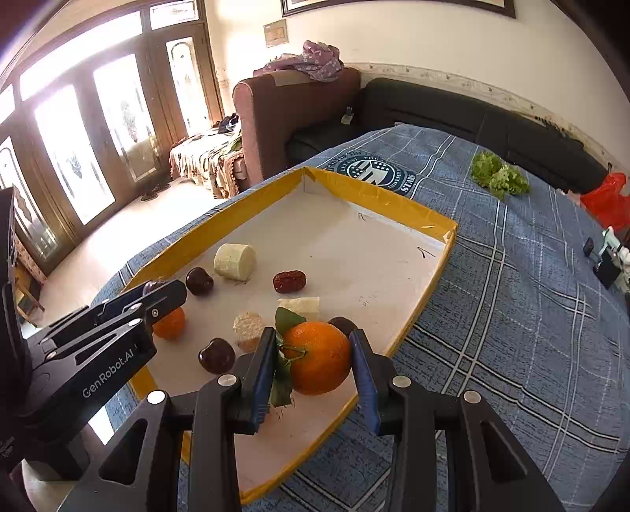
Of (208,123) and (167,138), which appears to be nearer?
(167,138)

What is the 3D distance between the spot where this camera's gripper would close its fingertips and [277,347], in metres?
0.03

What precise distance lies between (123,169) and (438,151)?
3.08 metres

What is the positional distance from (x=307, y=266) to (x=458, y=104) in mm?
1499

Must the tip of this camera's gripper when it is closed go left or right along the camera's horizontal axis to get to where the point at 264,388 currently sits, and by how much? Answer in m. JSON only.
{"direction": "left", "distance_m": 0.019}

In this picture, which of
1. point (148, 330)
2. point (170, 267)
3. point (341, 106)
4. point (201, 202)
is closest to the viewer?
point (148, 330)

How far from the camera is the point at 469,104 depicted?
3.058 ft

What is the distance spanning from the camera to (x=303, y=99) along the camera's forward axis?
115.7 centimetres

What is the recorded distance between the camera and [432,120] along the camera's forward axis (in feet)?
3.67

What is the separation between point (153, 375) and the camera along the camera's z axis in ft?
0.56

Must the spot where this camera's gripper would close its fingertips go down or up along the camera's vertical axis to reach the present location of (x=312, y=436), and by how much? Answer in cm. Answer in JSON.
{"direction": "down", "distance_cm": 8.1}

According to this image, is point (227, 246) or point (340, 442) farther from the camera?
point (227, 246)

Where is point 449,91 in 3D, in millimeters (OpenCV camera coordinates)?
(871, -1138, 1017)

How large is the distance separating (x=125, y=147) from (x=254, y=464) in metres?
3.19

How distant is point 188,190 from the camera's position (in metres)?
2.08

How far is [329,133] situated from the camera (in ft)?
4.09

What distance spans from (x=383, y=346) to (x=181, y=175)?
2674mm

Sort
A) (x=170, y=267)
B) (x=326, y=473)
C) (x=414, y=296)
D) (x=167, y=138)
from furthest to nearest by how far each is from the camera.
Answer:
(x=167, y=138), (x=170, y=267), (x=414, y=296), (x=326, y=473)

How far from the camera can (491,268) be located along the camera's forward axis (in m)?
0.23

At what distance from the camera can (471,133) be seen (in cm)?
99.5

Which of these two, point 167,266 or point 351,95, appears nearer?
point 167,266

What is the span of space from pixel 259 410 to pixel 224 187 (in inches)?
73.97

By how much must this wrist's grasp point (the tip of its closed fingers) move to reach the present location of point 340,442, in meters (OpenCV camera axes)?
(0.020, 0.086, 0.012)

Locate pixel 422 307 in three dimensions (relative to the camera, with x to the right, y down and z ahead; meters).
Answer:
(0.091, 0.029, 0.183)

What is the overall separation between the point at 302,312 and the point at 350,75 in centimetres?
182.5

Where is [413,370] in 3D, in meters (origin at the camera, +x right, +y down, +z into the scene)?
(0.084, 0.081, 0.174)

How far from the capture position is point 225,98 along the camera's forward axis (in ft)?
8.15
